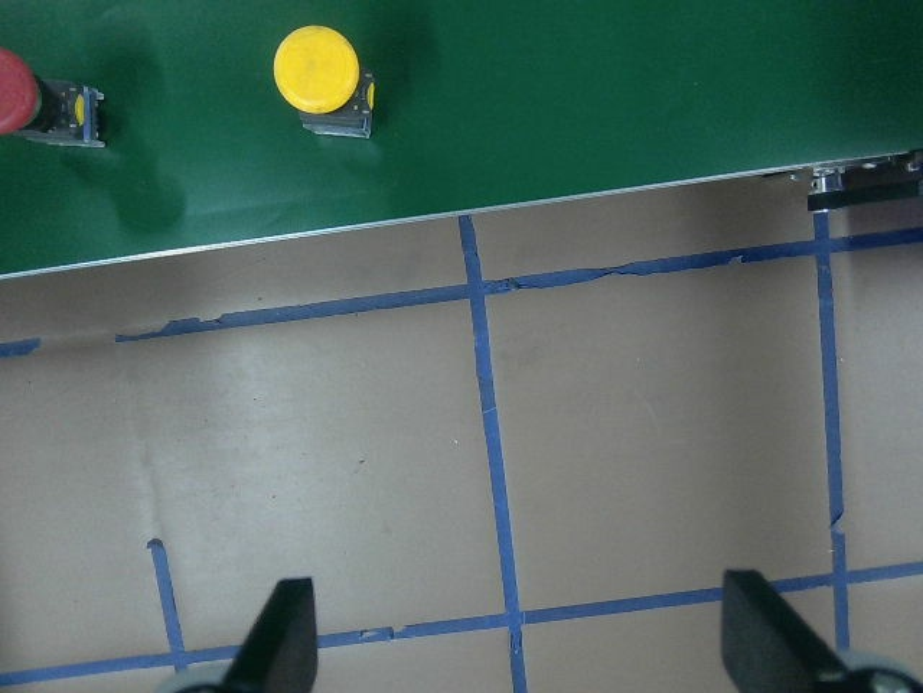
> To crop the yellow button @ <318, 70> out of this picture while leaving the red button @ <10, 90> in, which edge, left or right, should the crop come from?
Right
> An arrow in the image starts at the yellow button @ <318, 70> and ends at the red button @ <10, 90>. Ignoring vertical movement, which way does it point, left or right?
Left
